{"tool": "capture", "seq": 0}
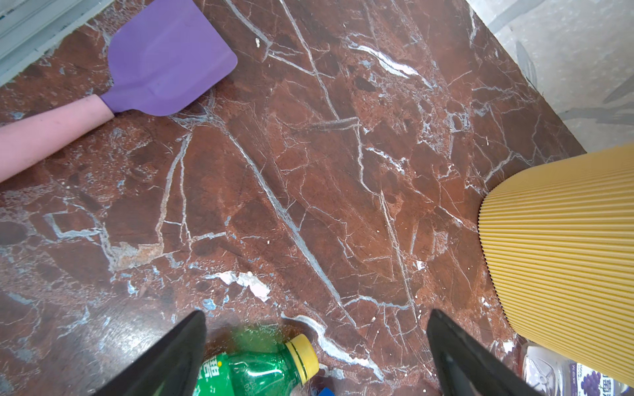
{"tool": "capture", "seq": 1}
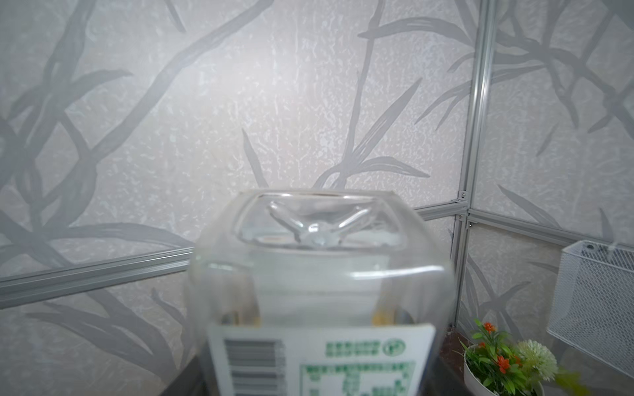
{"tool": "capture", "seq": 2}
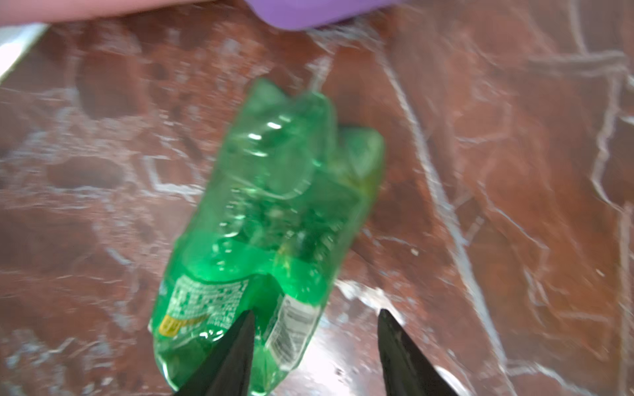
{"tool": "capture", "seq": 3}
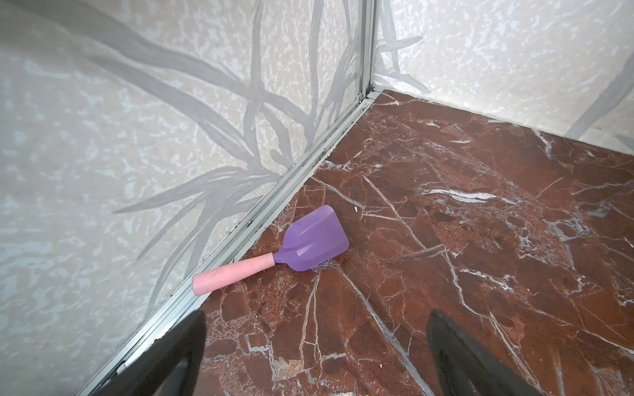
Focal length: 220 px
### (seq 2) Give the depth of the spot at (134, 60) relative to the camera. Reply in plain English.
Close to 4.4 in.

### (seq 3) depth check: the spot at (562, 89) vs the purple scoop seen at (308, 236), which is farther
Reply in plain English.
The spot at (562, 89) sits farther back.

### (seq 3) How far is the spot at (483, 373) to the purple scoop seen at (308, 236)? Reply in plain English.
About 9.7 in.

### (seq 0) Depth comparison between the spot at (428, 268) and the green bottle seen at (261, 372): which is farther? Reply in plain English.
I'd go with the spot at (428, 268).

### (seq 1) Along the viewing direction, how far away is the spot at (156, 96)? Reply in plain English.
The camera is 14.0 in from the spot at (156, 96).

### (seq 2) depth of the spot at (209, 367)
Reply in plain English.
Roughly 2.6 in from the viewpoint.

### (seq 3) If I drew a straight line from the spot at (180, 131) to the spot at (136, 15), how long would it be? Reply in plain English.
4.1 in

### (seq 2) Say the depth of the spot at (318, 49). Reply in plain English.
That's 4.6 in.

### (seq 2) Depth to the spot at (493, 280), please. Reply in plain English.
5.2 in.

